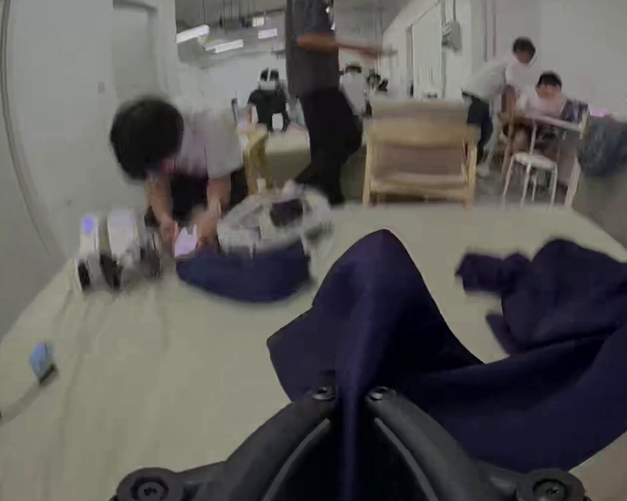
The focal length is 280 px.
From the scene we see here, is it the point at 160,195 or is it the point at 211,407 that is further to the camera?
the point at 160,195

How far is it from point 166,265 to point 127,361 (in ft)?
1.096

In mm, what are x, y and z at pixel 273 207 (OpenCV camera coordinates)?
(-114, -121, 787)

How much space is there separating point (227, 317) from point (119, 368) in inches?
9.58

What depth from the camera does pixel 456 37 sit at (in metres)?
2.610

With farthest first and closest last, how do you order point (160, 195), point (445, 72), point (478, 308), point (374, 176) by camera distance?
point (445, 72)
point (374, 176)
point (160, 195)
point (478, 308)

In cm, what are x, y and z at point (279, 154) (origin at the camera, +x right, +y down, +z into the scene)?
(-23.5, -63.9, 182.4)

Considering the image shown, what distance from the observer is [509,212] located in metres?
0.784

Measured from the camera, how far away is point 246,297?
0.542m

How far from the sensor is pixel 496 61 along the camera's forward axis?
1896 mm

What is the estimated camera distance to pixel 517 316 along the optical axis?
14.90 inches

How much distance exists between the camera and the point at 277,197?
0.768 meters

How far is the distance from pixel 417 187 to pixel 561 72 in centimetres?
241.4

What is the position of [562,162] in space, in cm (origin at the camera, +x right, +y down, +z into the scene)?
(237.7, -89.8, 194.6)

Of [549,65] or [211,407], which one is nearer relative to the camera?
[211,407]

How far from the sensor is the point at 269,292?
535mm

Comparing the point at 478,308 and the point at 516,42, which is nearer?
the point at 478,308

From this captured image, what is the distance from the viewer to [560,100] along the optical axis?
177.0cm

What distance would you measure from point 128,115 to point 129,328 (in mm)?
531

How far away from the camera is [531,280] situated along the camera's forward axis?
411 mm

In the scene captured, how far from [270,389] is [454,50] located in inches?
167.58

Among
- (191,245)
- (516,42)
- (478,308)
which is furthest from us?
(516,42)

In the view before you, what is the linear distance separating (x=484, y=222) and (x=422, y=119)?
0.515 metres
